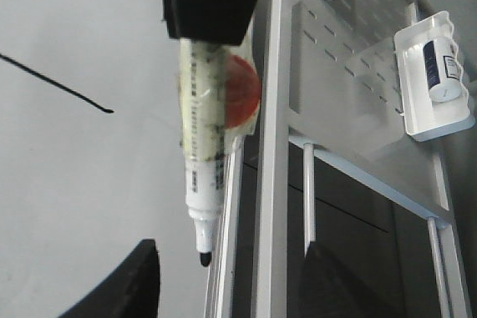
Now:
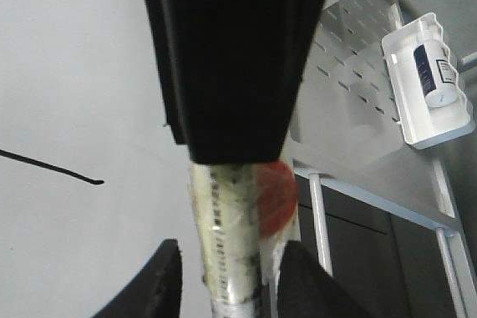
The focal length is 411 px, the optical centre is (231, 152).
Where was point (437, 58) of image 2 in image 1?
[444, 54]
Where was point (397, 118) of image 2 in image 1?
[400, 110]
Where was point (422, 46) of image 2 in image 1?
[431, 42]
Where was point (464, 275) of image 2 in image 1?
[452, 265]
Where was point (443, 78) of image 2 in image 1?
[447, 74]
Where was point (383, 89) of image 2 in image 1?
[390, 81]
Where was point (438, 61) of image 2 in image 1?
[445, 57]
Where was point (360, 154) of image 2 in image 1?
[358, 136]
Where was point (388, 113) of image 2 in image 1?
[391, 104]
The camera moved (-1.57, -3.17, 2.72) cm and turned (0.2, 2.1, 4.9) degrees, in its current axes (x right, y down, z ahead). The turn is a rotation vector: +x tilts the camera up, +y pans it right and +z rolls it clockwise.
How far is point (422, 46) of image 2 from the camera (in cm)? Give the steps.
In image 1: (431, 42)
Lens distortion: small
Corrected for the turn = (431, 42) rotated by (-0.2, -2.1, -4.9) degrees = (403, 30)
Disparity in x = 403 - 422 = -19 px
Pixels from centre = 403 - 231 = 172 px
Depth = (focal length × move right - pixels from centre × move ahead) / disparity = (411 × (-1.57) - 172 × 2.72) / (-19) = (-645.27 - 467.84) / (-19) = -1113.11 / (-19) = 58.6 cm
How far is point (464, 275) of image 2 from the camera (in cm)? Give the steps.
In image 1: (452, 265)
Lens distortion: small
Corrected for the turn = (452, 265) rotated by (-0.2, -2.1, -4.9) degrees = (442, 246)
Disparity in y = 246 - 275 = -29 px
Pixels from centre = 246 - 152 = 94 px
Depth = (focal length × move down - pixels from centre × move ahead) / disparity = (411 × (-3.17) - 94 × 2.72) / (-29) = (-1302.87 - 255.68) / (-29) = -1558.55 / (-29) = 53.7 cm
